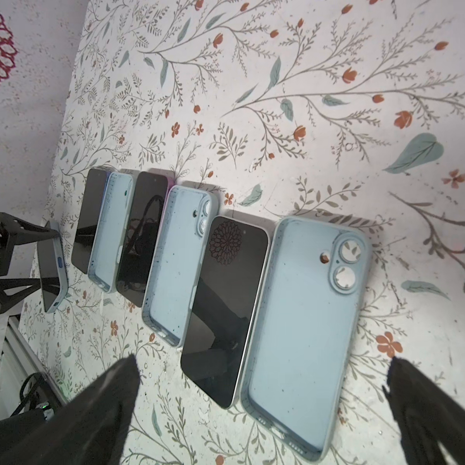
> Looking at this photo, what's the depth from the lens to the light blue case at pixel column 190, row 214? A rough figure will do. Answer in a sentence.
Relative to the camera, the light blue case at pixel column 190, row 214 sits at a depth of 28 centimetres.
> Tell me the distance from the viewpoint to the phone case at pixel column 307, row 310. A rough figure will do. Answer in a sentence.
The camera sees the phone case at pixel column 307, row 310 at a depth of 19 centimetres.
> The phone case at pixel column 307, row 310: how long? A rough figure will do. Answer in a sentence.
Measured along its longest side, the phone case at pixel column 307, row 310 is about 15 centimetres.
